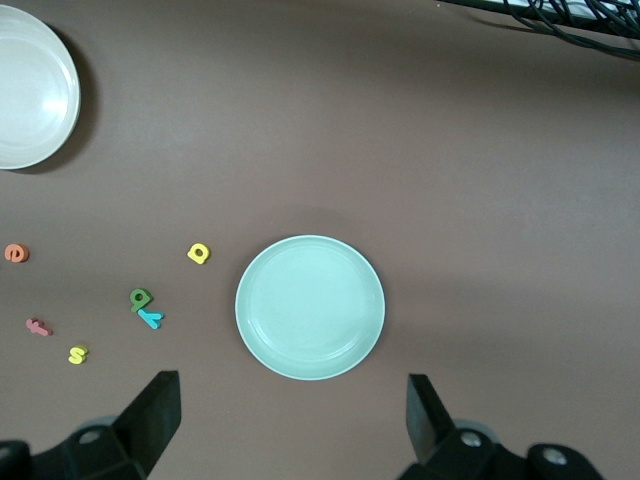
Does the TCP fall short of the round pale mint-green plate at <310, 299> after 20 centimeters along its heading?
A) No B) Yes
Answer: B
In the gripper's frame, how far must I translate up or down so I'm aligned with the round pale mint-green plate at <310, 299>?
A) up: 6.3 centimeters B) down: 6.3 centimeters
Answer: B
